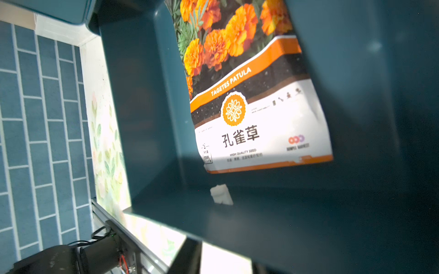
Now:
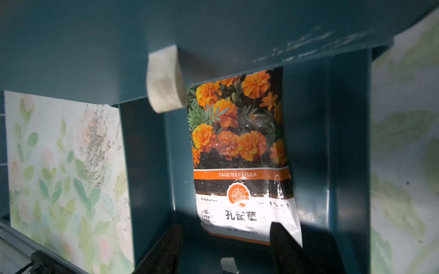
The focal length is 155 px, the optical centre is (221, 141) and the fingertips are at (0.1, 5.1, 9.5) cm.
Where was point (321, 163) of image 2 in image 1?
[354, 7]
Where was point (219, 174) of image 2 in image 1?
[211, 93]
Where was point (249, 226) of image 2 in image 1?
[252, 148]
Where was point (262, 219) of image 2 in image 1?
[265, 131]
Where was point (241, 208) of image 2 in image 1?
[238, 126]
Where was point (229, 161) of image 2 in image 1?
[219, 71]
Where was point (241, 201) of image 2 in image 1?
[237, 116]
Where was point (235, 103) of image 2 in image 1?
out of view
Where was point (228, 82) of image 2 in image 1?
out of view
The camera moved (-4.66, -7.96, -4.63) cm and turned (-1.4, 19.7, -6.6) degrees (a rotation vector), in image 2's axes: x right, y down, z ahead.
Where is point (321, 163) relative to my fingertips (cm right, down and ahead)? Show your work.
Match in image 1: (354, 7)
Lens distortion: small
Corrected for the turn = (354, 7) rotated by (1.4, -19.7, 6.6) degrees = (293, 39)
Disparity in y = 39 − 163 = -124 px
Pixels from centre = 39 − 141 = -102 px
Depth = (focal length × move down − pixels from centre × move ahead) ÷ disparity = (155 × (-7.96) − (-102) × (-4.63)) ÷ (-124) = (-1233.8 − 472.26) ÷ (-124) = -1706.06 ÷ (-124) = 13.8 cm
Right of the camera ≈ 9.0 cm
Down from the camera ≈ 1.8 cm
Offset = (right, down, depth) − fingertips = (9.0, 1.8, 13.8) − (0.1, 5.1, 9.5) = (8.9, -3.3, 4.3) cm
Would closing now pinch that exact spot? no
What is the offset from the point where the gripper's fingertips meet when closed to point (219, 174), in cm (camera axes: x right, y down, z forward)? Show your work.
Match in image 1: (211, 93)
Lens distortion: small
Corrected for the turn = (211, 93) rotated by (1.4, -19.7, 6.6) degrees = (160, 81)
Disparity in y = 81 − 174 = -93 px
Pixels from centre = 81 − 141 = -60 px
Depth = (focal length × move down − pixels from centre × move ahead) ÷ disparity = (155 × (-7.96) − (-60) × (-4.63)) ÷ (-93) = (-1233.8 − 277.8) ÷ (-93) = -1511.6 ÷ (-93) = 16.3 cm
Right of the camera ≈ -0.2 cm
Down from the camera ≈ 3.2 cm
Offset = (right, down, depth) − fingertips = (-0.2, 3.2, 16.3) − (0.1, 5.1, 9.5) = (-0.3, -1.9, 6.8) cm
Would closing now pinch that exact spot? no
